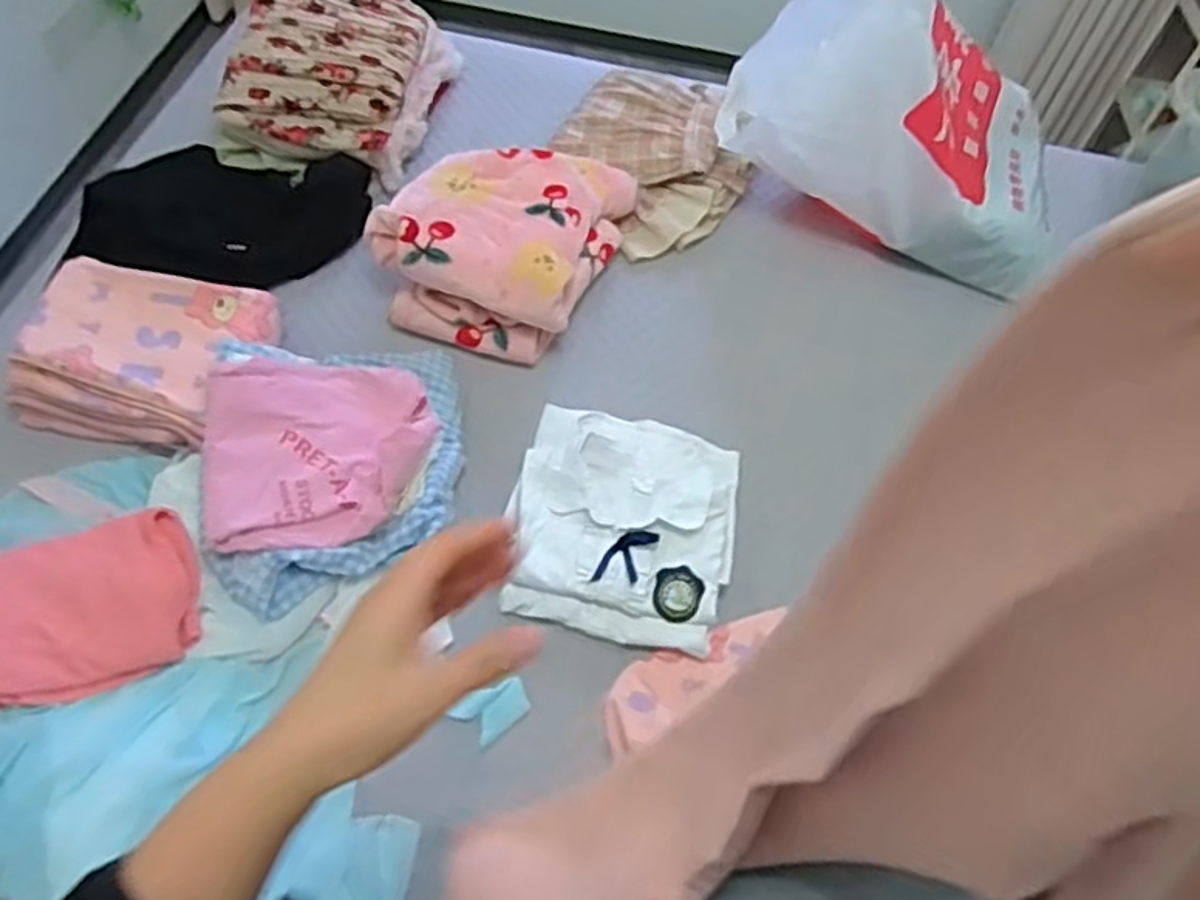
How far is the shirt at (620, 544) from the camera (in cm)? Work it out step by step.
Opposite edges: (508, 500), (733, 562)
True span ≈ 26.0 cm
Apparent span = √((733 − 508)² + (562 − 500)²) = 233 px
Focal length ≈ 920 px
Depth = focal length × true span / apparent span = 920 × 26.0 / 233 = 102.7 cm
